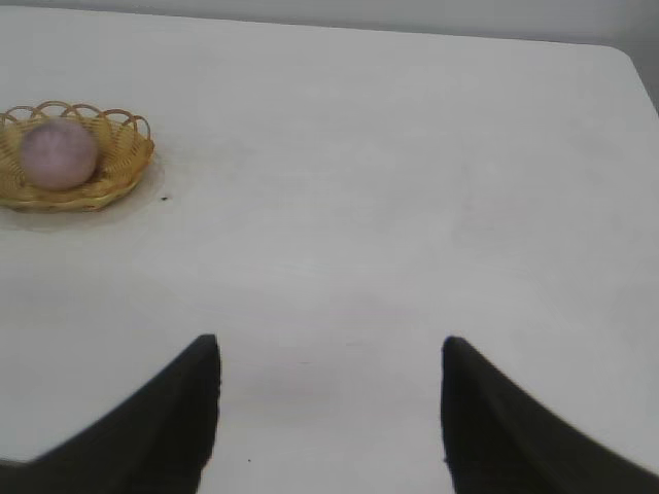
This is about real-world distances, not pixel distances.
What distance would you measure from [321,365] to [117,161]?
276 mm

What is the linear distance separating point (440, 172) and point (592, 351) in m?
0.207

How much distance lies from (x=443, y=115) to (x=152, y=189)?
1.005ft

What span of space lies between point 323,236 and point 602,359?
9.02 inches

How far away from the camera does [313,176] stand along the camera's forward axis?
49.8cm

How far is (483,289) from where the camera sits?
416 millimetres

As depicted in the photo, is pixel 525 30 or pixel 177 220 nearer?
pixel 177 220

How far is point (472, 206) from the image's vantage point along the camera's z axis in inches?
18.77

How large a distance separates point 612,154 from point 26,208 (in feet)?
1.787

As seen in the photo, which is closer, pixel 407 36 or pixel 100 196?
pixel 100 196

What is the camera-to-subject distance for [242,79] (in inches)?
23.60

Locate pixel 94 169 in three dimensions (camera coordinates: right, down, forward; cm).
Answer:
(-21.4, -6.0, 47.8)

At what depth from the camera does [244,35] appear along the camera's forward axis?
26.19 inches

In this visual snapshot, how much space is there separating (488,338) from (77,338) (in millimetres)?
296

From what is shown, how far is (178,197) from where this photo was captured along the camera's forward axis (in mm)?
476

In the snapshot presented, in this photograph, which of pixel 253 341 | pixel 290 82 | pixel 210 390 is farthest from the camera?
pixel 290 82

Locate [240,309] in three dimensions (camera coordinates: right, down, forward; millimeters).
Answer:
(-70, 55, 398)

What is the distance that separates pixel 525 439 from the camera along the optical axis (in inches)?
3.13

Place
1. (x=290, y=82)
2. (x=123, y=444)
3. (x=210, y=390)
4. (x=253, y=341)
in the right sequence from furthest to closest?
(x=290, y=82), (x=253, y=341), (x=210, y=390), (x=123, y=444)

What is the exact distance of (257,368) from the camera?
36.7 cm

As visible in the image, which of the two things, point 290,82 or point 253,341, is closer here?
point 253,341

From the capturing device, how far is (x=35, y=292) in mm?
405

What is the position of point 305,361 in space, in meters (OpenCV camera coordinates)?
(-0.019, 0.088, 0.371)
